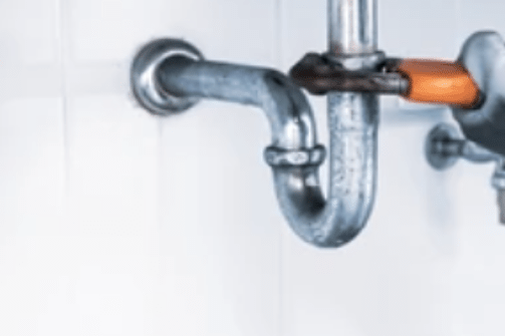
The metal drain pipe at 278,94 and the point at 425,284 differ in depth, and the closer of them is the metal drain pipe at 278,94.
The photo places the point at 174,33 at a depth of four feet.
The estimated depth of the orange wrench handle from the camera is four feet.
The z-distance from the camera to the horizontal drain pipe at 288,125 is four feet.
